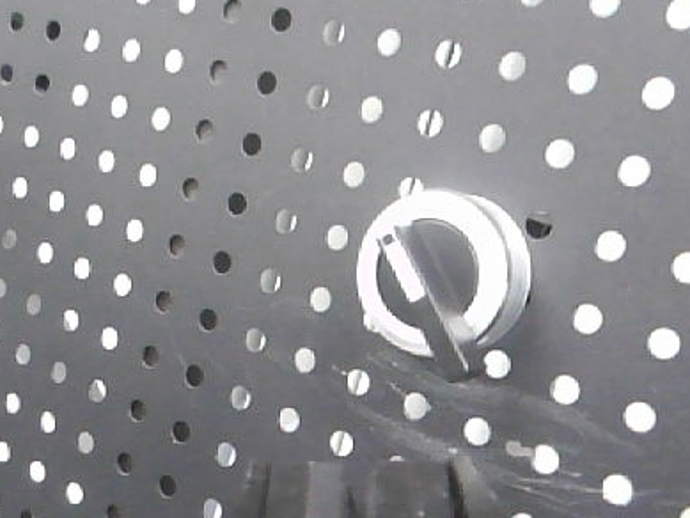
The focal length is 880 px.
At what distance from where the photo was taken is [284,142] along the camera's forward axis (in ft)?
0.759

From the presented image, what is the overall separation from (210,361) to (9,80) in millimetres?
119

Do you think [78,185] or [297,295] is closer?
[297,295]

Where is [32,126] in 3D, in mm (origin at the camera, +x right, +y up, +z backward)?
(-97, 41, -276)

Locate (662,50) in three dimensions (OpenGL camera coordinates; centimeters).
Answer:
(6.7, 4.4, -18.6)

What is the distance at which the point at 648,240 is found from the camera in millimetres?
189

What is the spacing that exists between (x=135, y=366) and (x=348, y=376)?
72 mm

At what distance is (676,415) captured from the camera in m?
0.187

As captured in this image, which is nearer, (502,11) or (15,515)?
(502,11)

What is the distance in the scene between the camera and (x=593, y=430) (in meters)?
0.197

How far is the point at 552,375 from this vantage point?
0.648ft

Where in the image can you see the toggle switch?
(442, 272)

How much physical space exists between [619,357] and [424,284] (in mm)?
47

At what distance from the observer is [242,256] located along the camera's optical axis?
0.237 metres

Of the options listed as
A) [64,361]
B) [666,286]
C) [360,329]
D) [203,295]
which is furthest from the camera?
[64,361]

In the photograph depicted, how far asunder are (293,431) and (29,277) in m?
0.106

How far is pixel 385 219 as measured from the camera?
0.633 ft

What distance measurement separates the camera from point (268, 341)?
236mm
